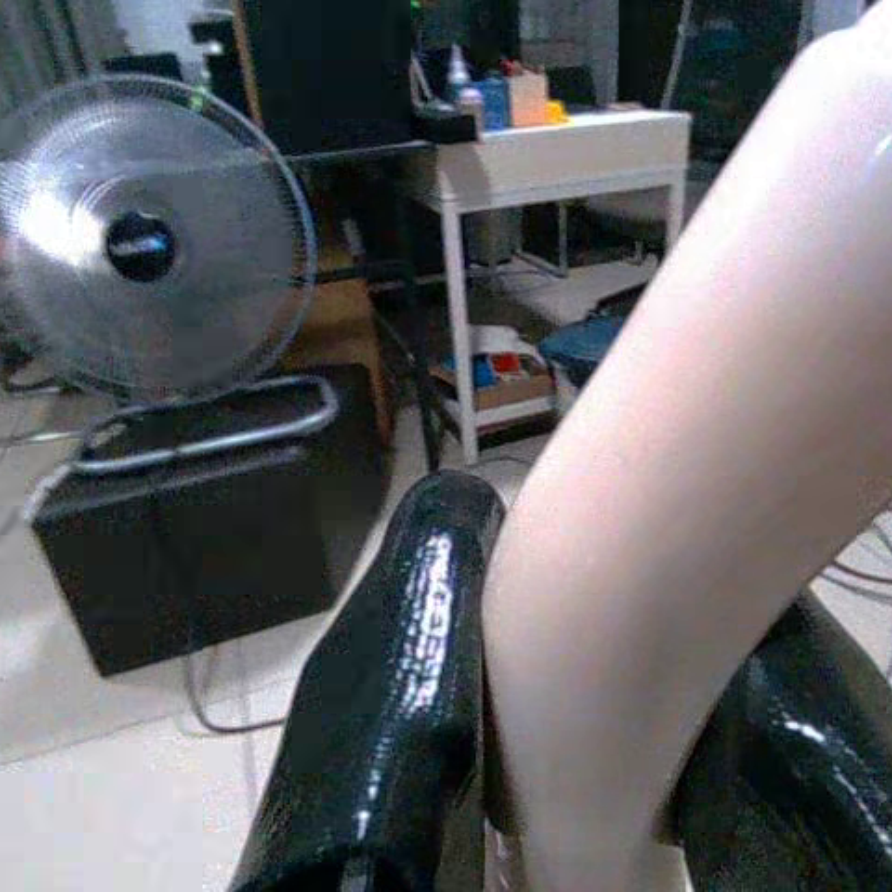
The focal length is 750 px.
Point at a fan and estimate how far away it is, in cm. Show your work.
Pixel: (155, 214)
Opposite edges: (134, 77), (179, 453)
Apparent size = √((179 - 134)² + (453 - 77)²) = 379 px
Physical size ≈ 49.1 cm
Distance = focal length · physical size / apparent size = 750 · 49.1 / 379 = 97.2 cm
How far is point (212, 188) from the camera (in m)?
0.982
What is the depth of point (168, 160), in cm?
96.7
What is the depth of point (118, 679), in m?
1.071
